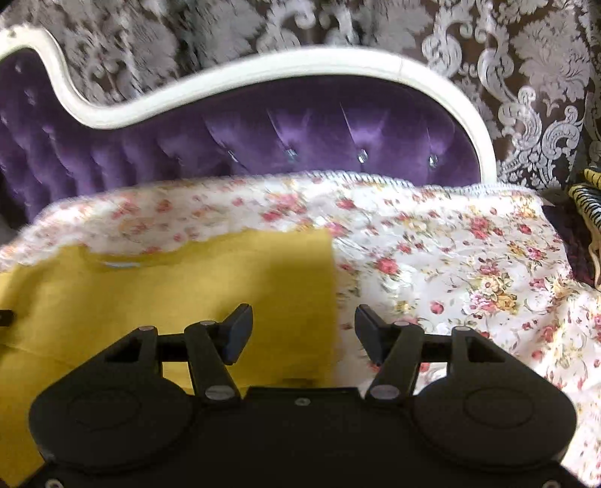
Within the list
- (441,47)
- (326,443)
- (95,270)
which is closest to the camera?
(326,443)

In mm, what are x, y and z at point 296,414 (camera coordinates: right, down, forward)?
(-1, 35, 51)

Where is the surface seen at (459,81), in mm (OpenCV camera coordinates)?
(226, -240, 308)

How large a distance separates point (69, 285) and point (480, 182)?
548 mm

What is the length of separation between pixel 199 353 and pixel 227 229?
23.7cm

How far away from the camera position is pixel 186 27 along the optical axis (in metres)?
0.323

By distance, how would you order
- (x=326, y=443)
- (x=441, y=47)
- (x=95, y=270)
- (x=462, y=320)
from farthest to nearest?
(x=441, y=47)
(x=95, y=270)
(x=462, y=320)
(x=326, y=443)

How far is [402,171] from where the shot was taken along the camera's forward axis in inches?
13.57

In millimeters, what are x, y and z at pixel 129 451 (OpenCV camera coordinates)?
(-31, 37, 33)

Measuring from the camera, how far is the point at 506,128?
316mm

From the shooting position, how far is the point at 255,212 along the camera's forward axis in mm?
320

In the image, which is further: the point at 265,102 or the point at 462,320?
the point at 265,102

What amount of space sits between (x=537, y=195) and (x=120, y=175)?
731 millimetres

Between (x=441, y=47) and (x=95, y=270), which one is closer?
(x=95, y=270)

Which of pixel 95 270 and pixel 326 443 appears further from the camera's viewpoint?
pixel 95 270

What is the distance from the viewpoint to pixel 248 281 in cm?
21.7

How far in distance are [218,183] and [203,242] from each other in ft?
0.385

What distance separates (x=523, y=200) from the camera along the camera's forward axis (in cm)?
30.6

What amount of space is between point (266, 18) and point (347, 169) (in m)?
0.243

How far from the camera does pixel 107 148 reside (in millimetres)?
398

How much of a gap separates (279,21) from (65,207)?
1.566 feet

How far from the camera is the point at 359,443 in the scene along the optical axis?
42 mm

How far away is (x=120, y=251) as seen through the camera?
0.902 feet
